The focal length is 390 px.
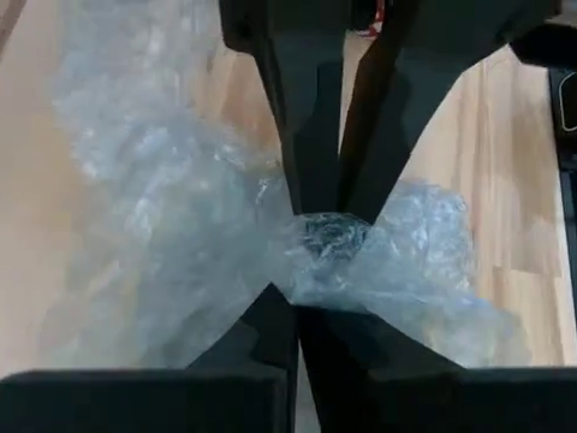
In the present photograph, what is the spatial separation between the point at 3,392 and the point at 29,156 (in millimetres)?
226

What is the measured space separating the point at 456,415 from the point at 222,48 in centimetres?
27.0

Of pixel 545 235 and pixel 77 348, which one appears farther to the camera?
pixel 545 235

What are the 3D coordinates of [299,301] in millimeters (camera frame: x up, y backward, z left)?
(-19, -86, -2)

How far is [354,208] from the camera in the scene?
4.28 inches

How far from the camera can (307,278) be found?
0.096 m

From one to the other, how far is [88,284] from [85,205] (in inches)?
1.76

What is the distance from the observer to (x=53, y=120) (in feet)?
0.727

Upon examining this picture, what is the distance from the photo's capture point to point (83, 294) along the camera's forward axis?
0.648 ft

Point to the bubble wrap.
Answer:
(326, 241)

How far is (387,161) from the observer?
0.343 feet

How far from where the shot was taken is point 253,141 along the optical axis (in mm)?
245

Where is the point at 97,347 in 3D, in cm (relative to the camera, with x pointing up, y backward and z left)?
(-6.5, -18.8, 9.6)

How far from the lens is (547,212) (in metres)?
0.277

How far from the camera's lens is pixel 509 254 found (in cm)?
26.2

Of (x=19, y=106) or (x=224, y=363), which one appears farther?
(x=19, y=106)

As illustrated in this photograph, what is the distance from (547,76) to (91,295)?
362 mm

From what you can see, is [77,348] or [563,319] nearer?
[77,348]
